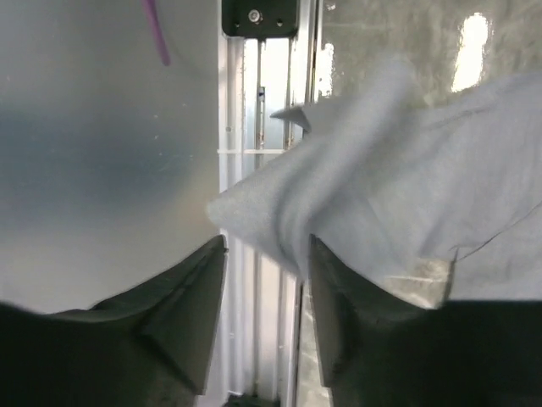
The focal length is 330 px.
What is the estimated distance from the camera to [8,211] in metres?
0.45

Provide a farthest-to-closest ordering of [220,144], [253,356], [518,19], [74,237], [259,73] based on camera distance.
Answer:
[74,237] > [253,356] > [220,144] > [259,73] > [518,19]

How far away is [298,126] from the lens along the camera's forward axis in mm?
315

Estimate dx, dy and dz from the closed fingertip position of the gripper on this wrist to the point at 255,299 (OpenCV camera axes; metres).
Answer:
(-0.020, 0.093, 0.230)

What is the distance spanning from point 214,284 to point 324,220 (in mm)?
195

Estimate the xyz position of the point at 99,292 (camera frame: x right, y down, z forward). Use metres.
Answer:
(-0.242, 0.122, 0.447)

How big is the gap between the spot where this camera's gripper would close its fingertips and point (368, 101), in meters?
0.19

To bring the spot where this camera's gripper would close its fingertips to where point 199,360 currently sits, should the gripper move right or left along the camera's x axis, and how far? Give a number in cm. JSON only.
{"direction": "left", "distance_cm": 2.0}

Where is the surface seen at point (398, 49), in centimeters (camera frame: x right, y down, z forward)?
(10.0, -12.6, 27.4)

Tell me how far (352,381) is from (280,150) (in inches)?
10.75

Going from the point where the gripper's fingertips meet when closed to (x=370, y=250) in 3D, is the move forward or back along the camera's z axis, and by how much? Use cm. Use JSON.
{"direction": "forward", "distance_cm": 16.9}

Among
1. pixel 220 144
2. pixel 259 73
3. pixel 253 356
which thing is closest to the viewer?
pixel 259 73

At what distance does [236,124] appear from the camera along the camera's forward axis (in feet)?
1.09

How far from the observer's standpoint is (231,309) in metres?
0.39

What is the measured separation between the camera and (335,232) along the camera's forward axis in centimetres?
31.6

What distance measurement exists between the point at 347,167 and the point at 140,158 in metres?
0.23

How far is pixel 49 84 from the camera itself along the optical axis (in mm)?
375

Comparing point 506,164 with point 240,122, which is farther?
point 240,122

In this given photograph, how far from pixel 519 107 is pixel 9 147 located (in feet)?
1.82

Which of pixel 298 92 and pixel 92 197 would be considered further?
pixel 92 197

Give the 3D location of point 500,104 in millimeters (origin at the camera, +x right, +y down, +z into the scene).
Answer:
(175, -76, 259)

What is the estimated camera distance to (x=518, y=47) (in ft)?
0.82

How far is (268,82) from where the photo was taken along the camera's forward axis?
0.31m

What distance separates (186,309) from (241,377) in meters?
0.38

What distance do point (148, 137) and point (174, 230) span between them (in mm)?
108

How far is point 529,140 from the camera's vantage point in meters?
0.26

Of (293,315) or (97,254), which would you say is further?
(97,254)
